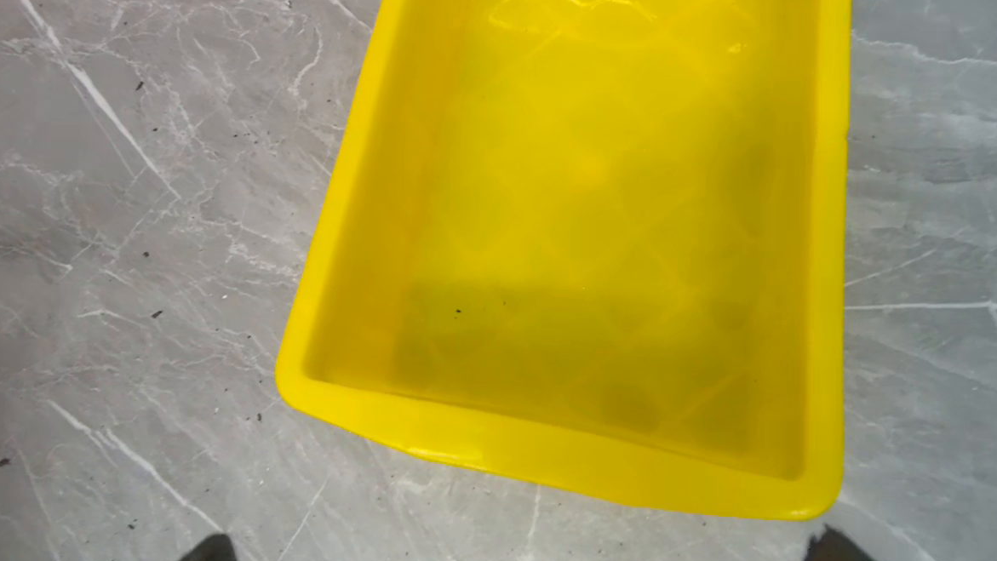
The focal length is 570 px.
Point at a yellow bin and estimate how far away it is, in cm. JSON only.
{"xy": [567, 312], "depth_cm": 25.5}
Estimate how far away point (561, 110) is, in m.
0.282
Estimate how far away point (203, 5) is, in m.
0.355
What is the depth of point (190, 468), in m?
0.271
